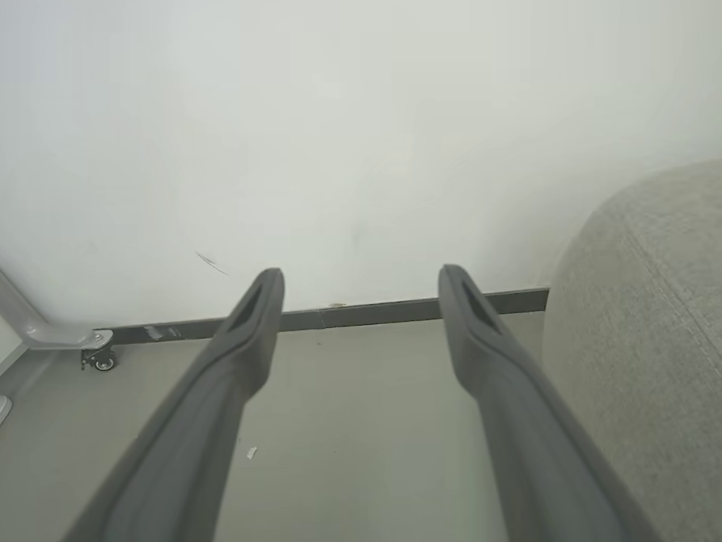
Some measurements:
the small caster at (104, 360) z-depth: 0.739 m.
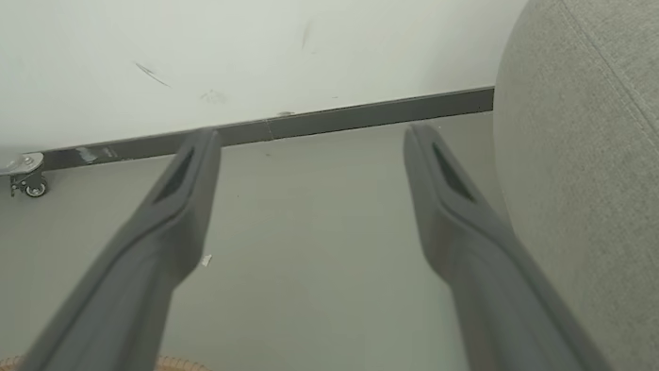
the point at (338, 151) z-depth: 0.755 m.
